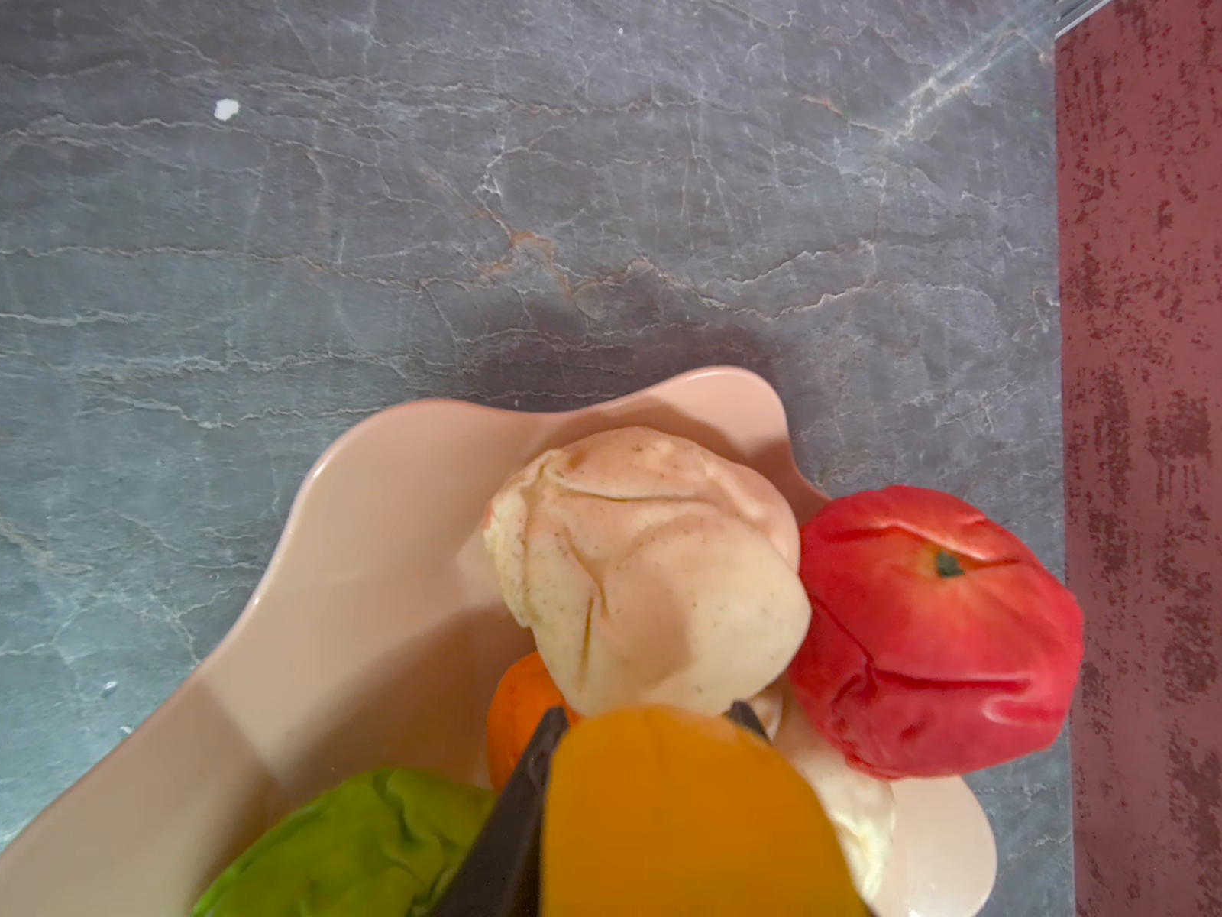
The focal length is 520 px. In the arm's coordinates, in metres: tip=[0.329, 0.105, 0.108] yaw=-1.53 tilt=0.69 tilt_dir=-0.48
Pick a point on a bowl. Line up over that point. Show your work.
Bowl: pixel (359, 571)
Where the gripper would land: (633, 740)
Error right in the picture ≈ -0.050 m
Error up in the picture ≈ 0.025 m
Picture right, in the arm's axes = (cos(yaw), sin(yaw)) = (cos(-1.53), sin(-1.53)) = (0.041, -0.999)
Picture up, in the arm's axes = (-sin(yaw), cos(yaw)) = (0.999, 0.041)
Move = error right × picture right + error up × picture up = -0.050 × (0.041, -0.999) + 0.025 × (0.999, 0.041) = (0.023, 0.051) m
Target = tip + move = (0.329, 0.105) + (0.023, 0.051) = (0.352, 0.156) m
Distance to move = √(0.023² + 0.051²) = 0.056 m
Lined up already (within 0.02 m)? 0.056 ≥ 0.02, so no
